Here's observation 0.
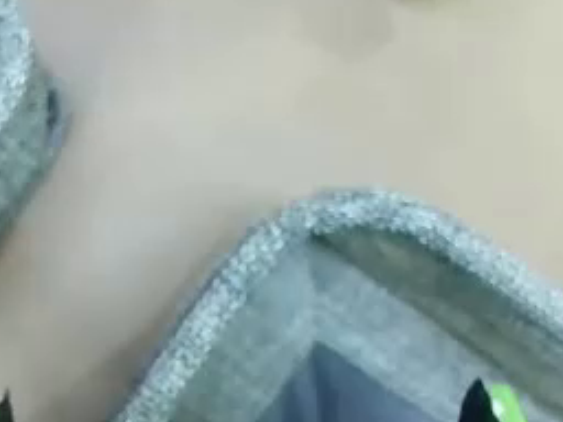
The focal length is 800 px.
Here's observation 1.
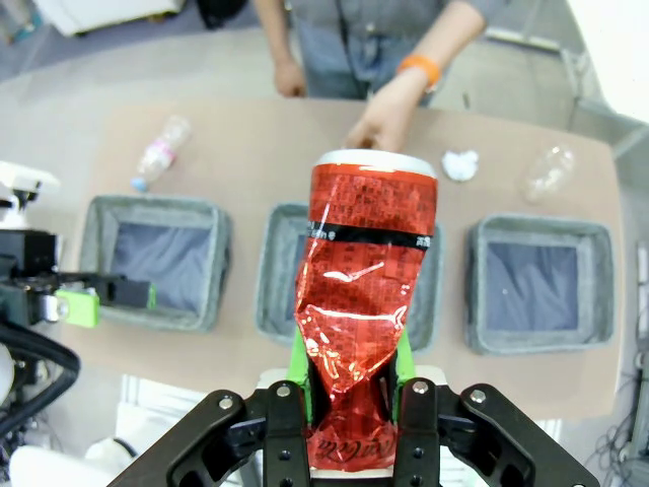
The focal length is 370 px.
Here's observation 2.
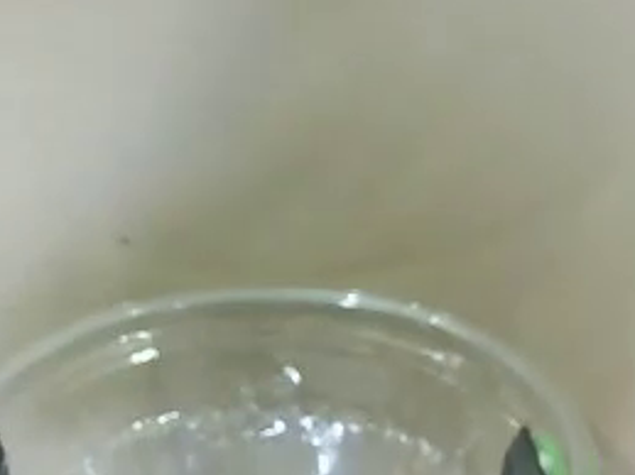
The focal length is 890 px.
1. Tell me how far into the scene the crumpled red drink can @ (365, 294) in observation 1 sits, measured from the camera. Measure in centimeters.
13.5
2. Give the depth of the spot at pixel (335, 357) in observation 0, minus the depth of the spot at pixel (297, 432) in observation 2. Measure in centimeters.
9.3
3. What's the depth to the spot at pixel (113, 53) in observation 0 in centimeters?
25.1
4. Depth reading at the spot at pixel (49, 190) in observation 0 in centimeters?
24.2
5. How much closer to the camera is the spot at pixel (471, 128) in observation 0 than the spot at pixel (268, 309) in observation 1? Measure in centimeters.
34.6
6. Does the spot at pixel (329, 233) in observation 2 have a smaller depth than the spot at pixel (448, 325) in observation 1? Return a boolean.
true
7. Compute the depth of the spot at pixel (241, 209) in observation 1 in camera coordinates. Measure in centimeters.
69.0
